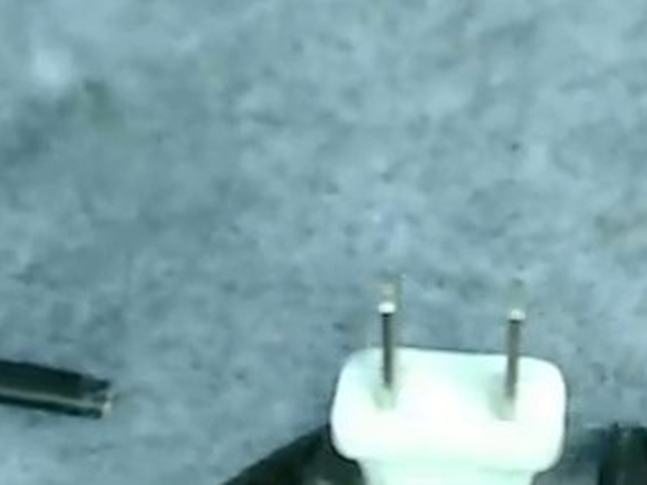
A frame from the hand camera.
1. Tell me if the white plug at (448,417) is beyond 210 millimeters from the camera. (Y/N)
N.
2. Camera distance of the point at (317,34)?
Approx. 9.4 centimeters.
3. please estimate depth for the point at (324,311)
Approx. 10.9 centimeters.
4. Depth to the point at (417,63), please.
Approx. 9.4 centimeters.
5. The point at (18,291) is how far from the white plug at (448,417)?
Approx. 4.8 centimeters.
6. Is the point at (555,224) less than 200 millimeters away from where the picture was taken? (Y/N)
Y.
